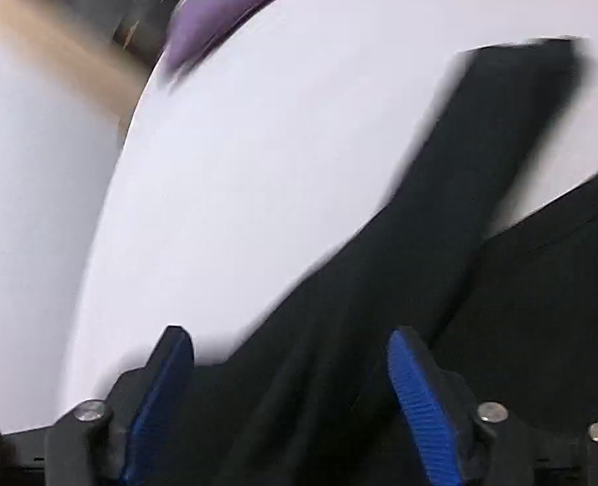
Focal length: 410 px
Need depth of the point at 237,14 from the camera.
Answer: 77.2cm
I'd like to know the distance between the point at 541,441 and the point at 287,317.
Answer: 18.7cm
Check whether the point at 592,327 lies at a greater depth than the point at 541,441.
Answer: Yes
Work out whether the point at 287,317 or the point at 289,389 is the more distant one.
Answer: The point at 287,317
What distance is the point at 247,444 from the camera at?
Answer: 21.5cm
